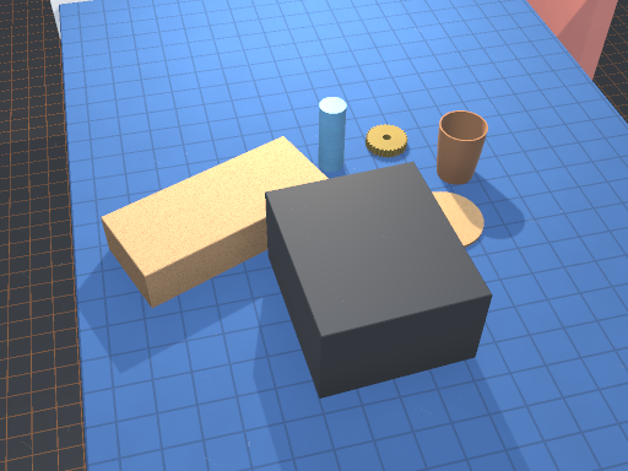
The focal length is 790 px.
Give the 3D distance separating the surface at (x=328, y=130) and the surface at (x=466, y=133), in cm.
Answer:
16.2 centimetres
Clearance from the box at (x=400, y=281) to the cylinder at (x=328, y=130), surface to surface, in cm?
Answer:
10.6 centimetres
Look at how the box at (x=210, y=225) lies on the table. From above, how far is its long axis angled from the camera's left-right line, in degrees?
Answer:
36 deg
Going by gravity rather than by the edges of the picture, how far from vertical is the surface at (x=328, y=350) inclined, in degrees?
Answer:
0 deg
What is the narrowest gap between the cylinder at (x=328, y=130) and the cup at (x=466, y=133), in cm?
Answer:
10.3 centimetres
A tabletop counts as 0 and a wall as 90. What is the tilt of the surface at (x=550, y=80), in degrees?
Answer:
0 deg
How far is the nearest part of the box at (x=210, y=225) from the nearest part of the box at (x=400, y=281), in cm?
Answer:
0.8 centimetres
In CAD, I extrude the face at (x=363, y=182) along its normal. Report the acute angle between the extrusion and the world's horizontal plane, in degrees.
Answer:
90 deg
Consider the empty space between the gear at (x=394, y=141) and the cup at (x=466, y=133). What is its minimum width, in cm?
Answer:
4.4 centimetres
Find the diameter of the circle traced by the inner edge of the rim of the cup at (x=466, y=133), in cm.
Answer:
5.0 centimetres
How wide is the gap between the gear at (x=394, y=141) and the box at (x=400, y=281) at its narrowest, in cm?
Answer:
11.3 centimetres
